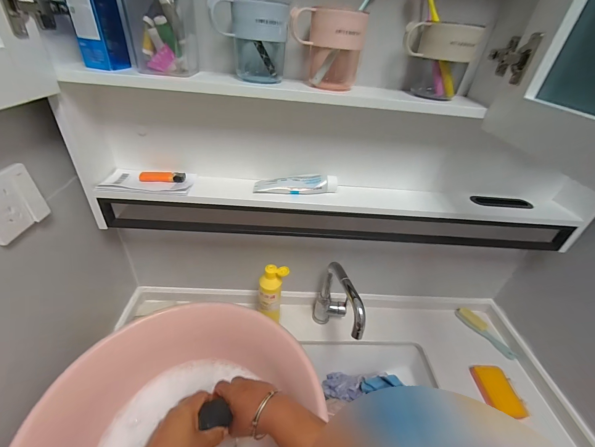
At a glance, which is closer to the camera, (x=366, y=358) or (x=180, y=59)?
(x=180, y=59)

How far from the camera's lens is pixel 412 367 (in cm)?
74.9

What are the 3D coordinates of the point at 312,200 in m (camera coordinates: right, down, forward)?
(0.030, -0.047, 0.566)

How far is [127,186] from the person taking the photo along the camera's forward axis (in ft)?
1.686

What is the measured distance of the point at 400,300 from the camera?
82.0 cm

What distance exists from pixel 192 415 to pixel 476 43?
2.167 ft

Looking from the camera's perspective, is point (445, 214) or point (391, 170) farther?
point (391, 170)

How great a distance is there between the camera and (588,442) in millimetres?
557

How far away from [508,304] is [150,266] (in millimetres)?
985

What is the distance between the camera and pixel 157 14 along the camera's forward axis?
388 millimetres

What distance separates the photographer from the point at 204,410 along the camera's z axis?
421 millimetres

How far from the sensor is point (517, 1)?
424 mm

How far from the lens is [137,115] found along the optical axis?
1.808 ft

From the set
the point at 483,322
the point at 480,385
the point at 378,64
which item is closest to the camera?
the point at 378,64

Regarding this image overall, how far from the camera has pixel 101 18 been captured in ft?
1.268

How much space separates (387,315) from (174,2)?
2.691ft

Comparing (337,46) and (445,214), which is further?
(445,214)

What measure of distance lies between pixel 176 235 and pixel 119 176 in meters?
0.315

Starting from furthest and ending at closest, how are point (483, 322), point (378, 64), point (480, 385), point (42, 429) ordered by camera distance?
point (483, 322)
point (480, 385)
point (378, 64)
point (42, 429)

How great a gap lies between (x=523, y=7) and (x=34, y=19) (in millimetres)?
669

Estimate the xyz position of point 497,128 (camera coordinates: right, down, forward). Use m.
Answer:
(0.305, -0.145, 0.428)

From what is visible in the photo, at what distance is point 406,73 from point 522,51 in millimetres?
157

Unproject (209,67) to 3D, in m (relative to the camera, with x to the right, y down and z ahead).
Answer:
(-0.150, -0.267, 0.481)
